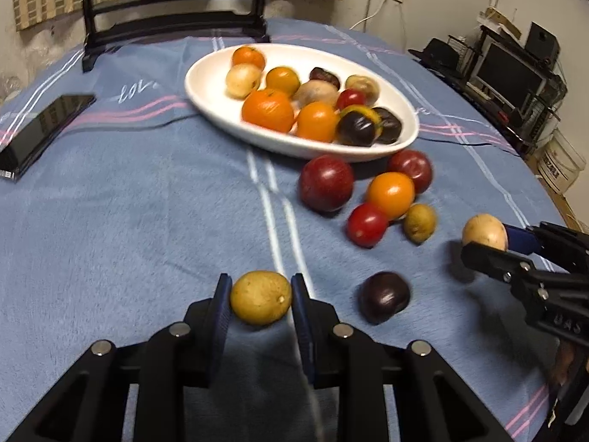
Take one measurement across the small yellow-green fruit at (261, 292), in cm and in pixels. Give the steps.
Physical size ≈ 2.4 cm
Edge pixels: (261, 270), (261, 326)
Size in the image = 326 − 270 = 56 px
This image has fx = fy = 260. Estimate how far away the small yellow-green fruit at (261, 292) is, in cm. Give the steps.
Distance from the camera = focal length × physical size ÷ size in the image = 260 × 2.4 ÷ 56 = 11.1 cm
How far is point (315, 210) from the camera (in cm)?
17.8
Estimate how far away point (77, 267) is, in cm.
13.2
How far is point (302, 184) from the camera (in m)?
0.17
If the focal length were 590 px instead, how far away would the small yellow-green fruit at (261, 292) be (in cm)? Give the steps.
Distance from the camera = focal length × physical size ÷ size in the image = 590 × 2.4 ÷ 56 = 25.3 cm
